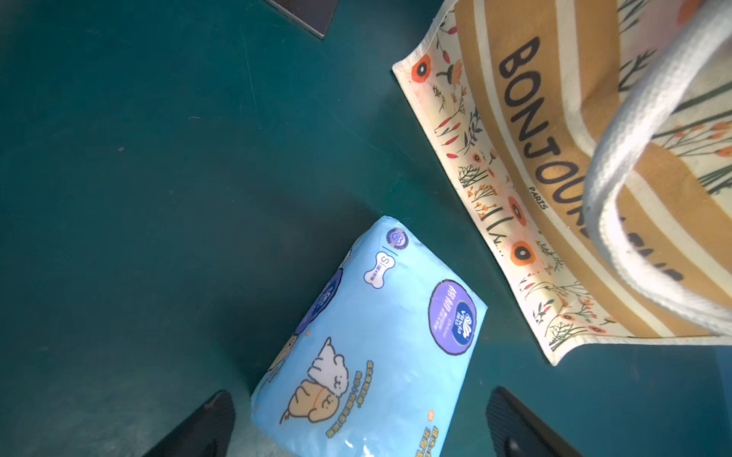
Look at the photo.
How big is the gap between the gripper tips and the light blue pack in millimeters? 37
